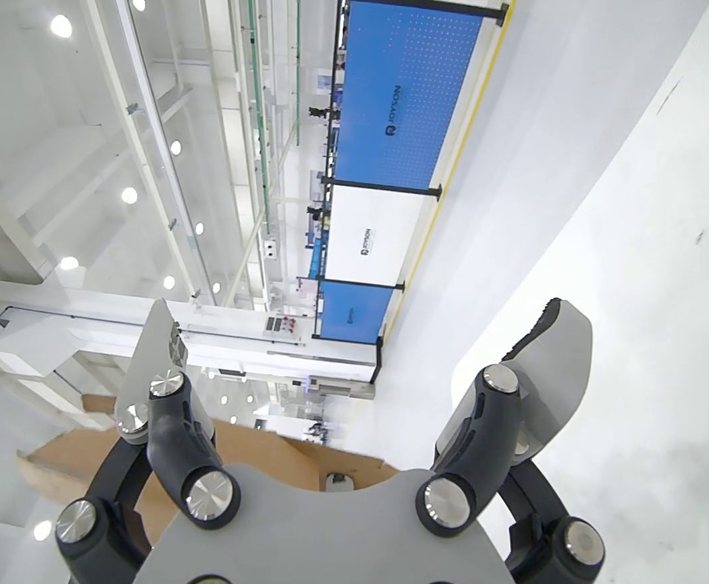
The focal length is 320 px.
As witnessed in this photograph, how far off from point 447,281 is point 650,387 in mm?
2741

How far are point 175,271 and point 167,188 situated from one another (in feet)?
3.93

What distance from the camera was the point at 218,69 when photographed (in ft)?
12.79

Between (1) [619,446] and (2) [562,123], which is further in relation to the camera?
(2) [562,123]

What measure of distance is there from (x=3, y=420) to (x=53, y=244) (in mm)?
1683

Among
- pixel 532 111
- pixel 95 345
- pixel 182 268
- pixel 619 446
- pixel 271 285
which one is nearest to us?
pixel 619 446

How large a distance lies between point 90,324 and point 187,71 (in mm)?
3259

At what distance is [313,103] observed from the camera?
4293 mm

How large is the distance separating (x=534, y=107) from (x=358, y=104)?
1363 mm

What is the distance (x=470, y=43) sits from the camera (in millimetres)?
2213

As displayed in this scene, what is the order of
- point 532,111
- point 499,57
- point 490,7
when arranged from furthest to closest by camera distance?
point 499,57 > point 490,7 > point 532,111

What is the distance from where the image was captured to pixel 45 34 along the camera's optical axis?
2.27 meters

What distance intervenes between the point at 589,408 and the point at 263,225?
5.41 m

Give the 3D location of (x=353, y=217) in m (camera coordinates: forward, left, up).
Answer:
(3.409, 0.093, 0.755)

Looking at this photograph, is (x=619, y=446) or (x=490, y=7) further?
(x=490, y=7)

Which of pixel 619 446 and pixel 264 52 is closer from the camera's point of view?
pixel 619 446

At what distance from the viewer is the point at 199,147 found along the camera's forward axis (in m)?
4.31

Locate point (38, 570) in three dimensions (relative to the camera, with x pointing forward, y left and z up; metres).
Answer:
(2.845, 3.270, -2.917)

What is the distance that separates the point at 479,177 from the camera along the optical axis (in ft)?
8.26

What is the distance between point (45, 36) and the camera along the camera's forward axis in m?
2.28

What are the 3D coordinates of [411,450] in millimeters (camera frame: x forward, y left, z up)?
(3376, -538, -1679)

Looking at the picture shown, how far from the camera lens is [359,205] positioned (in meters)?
3.30

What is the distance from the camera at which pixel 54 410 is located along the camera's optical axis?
121.42 inches
